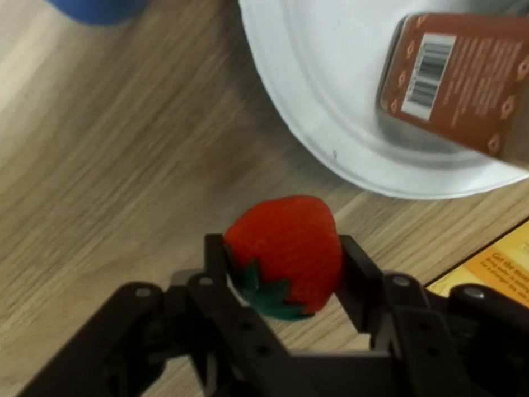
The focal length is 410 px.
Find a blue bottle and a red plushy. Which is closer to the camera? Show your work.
Blue bottle: pixel (92, 15), depth ≈ 9.6 cm
Red plushy: pixel (283, 233), depth ≈ 14.0 cm
Depths: 9.6 < 14.0
Closer to the camera: blue bottle
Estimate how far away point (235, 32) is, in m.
0.169
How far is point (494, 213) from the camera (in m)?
0.239
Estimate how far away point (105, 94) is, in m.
0.172
